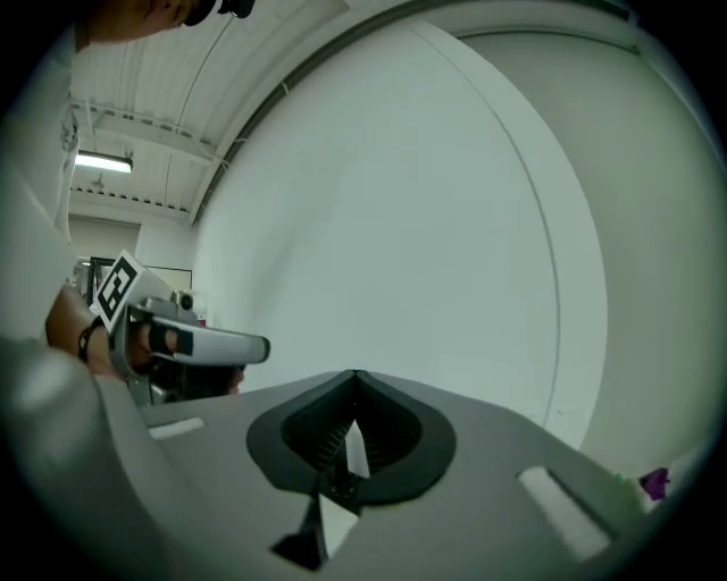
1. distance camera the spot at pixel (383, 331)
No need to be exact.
32cm.
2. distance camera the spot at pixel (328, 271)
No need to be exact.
41cm.
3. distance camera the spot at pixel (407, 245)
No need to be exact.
30cm.
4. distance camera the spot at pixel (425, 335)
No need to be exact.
28cm.
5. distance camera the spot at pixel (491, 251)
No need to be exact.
23cm.
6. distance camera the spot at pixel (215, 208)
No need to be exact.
132cm.
